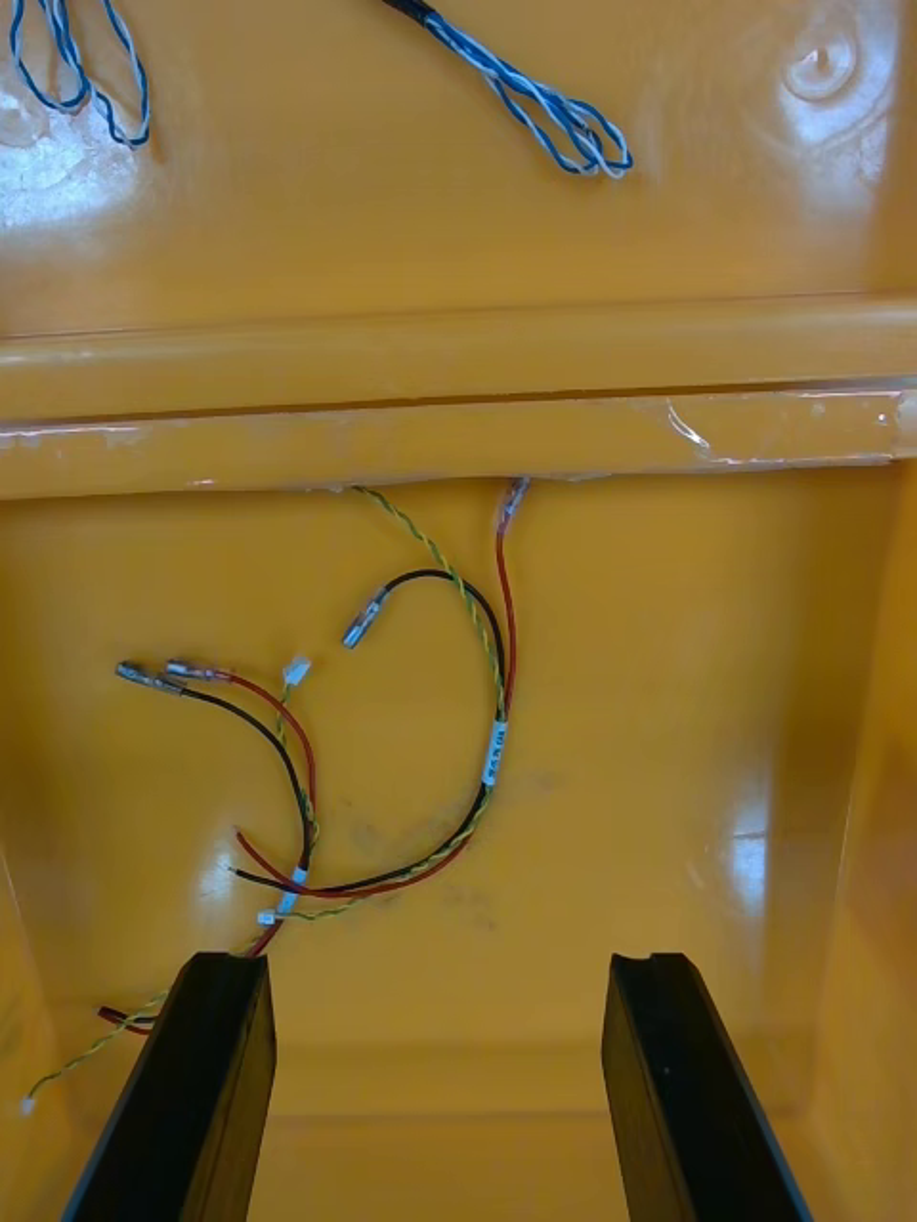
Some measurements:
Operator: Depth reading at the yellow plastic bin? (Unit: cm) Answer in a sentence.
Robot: I'd estimate 20.5 cm.
